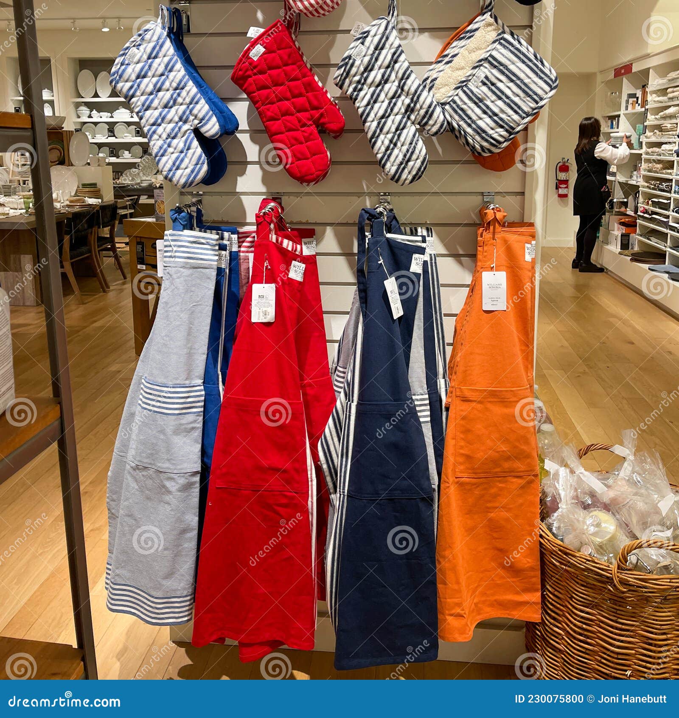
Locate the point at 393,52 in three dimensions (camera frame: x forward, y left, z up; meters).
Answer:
(1.89, -0.14, 0.81)

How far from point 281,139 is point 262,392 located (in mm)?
731

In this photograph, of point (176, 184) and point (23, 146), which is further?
point (176, 184)

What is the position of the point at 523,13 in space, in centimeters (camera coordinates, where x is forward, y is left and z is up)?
(203, -52, 98)

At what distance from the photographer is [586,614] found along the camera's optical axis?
1841mm

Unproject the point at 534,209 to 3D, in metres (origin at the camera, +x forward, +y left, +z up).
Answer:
(2.08, -0.57, 0.44)

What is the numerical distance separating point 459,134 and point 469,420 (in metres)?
0.79

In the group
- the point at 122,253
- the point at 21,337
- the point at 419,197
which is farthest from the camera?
the point at 122,253

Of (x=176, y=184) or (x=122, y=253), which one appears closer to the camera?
(x=176, y=184)

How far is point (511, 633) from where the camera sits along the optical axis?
7.31 ft

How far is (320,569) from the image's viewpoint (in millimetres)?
1990

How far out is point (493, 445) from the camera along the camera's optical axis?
6.24ft

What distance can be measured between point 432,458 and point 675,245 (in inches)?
254

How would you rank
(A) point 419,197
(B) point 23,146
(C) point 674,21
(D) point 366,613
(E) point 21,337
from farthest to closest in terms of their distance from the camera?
(C) point 674,21 > (E) point 21,337 > (A) point 419,197 > (D) point 366,613 > (B) point 23,146

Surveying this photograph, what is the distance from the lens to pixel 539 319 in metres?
6.99

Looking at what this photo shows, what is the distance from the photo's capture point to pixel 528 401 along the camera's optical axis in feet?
6.29

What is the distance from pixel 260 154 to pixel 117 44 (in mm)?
11737

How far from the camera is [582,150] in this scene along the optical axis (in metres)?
8.30

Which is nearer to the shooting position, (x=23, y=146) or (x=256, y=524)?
(x=23, y=146)

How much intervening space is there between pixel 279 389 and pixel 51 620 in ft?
4.11

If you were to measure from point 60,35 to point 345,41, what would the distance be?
12.4m

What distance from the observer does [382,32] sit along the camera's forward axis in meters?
1.88

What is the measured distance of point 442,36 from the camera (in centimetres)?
208
